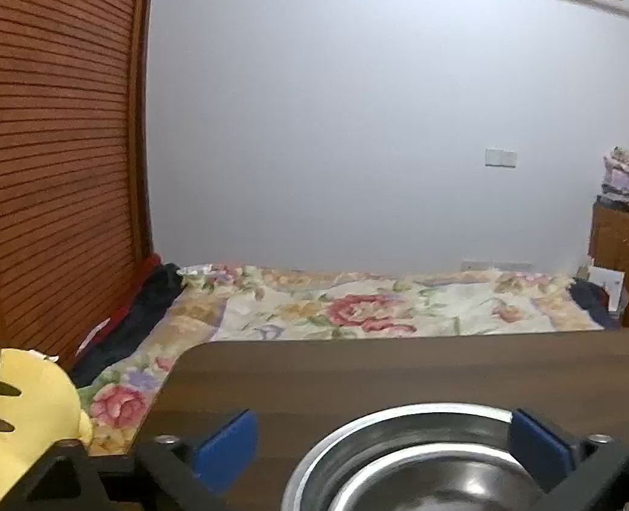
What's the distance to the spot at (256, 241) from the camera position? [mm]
approximately 2309 millimeters

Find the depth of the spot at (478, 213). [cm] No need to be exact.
approximately 220 centimeters

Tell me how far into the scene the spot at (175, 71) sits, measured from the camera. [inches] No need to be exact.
approximately 83 inches

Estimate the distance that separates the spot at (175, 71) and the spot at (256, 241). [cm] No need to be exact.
approximately 100 centimeters

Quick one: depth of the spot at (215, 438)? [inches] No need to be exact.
approximately 5 inches

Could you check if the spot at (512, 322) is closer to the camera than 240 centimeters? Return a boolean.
true

